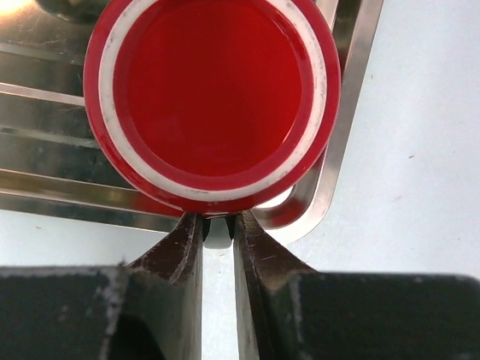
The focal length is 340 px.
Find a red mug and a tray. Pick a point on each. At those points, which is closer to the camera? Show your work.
Red mug: at (212, 67), depth: about 11.3 cm
Tray: at (24, 153), depth: about 18.7 cm
Compare the depths: 11.3 < 18.7
Answer: red mug
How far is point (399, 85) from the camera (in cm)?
19.2
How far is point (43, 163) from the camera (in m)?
0.19
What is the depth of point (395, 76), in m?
0.19
